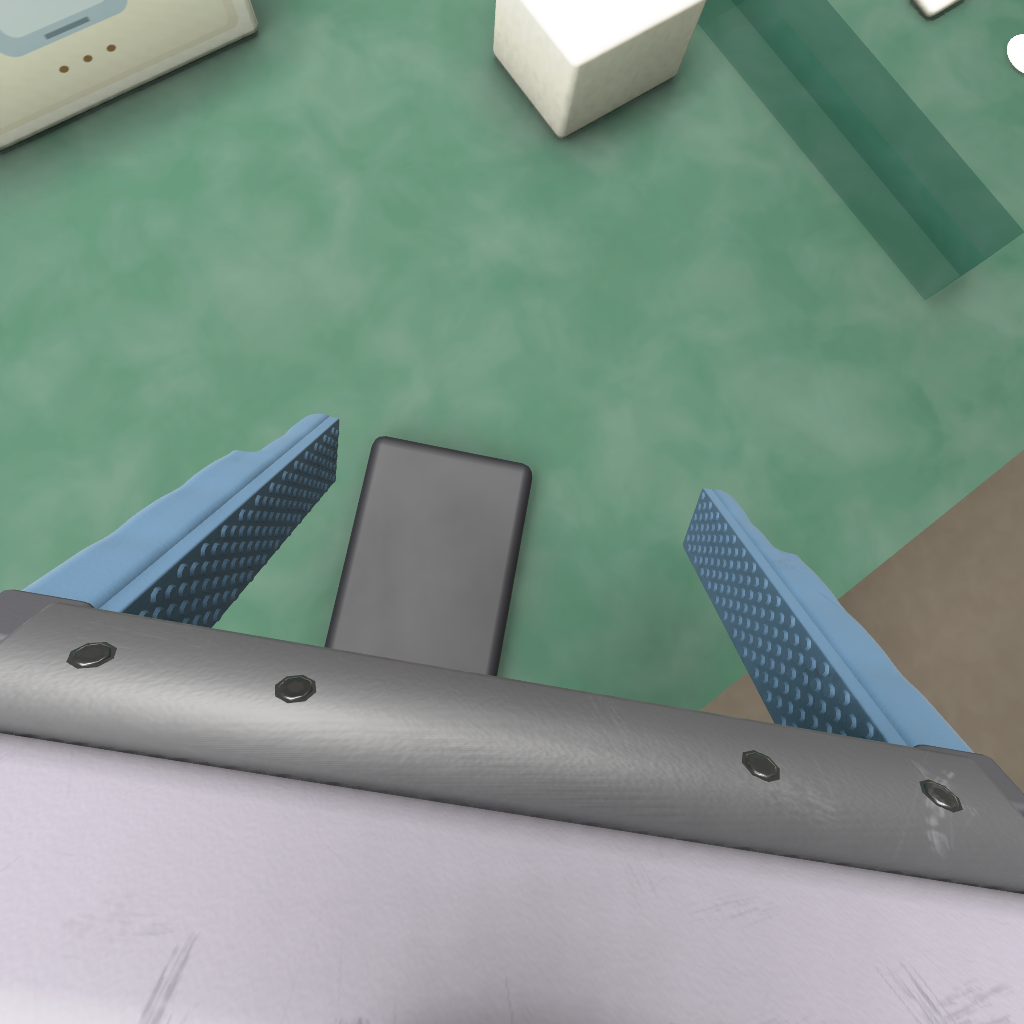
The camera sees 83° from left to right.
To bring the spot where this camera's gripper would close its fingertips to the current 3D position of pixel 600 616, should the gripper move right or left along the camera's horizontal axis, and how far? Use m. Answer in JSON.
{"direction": "right", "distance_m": 0.042}

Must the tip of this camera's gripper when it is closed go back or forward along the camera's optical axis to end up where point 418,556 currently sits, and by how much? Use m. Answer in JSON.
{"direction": "forward", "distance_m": 0.065}

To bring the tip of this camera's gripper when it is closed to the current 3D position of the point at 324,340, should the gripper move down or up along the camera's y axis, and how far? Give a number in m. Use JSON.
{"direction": "up", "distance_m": 0.079}

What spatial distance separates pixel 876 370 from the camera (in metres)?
0.327

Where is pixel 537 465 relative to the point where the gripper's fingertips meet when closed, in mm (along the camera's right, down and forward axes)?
(11, -14, 92)

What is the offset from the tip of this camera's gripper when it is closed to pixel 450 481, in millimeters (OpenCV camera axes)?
(-32, -5, 73)

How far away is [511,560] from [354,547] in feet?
0.243

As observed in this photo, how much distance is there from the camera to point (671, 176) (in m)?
0.338

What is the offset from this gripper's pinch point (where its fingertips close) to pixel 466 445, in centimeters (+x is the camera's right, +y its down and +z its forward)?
(-2.6, -2.4, 9.1)

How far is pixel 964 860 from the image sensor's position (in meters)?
0.066

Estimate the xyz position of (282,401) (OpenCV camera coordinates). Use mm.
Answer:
(-117, -56, 294)

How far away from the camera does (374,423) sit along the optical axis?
297mm

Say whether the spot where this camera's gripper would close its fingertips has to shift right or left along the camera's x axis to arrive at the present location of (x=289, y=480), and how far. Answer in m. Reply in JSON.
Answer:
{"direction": "left", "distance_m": 0.063}

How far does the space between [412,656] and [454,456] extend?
9.7cm

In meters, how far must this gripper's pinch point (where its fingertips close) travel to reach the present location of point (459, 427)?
0.102

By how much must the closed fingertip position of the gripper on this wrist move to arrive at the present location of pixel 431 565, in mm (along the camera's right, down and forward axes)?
(-40, 35, 65)

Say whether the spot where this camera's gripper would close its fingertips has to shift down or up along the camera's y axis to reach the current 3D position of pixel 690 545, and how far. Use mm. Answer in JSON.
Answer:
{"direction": "down", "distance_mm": 22}

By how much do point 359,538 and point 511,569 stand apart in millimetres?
73

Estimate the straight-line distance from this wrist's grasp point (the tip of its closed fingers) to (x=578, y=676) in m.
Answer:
0.122

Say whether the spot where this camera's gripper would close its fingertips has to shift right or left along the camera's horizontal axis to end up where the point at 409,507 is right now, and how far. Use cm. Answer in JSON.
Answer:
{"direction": "left", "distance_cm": 5.1}
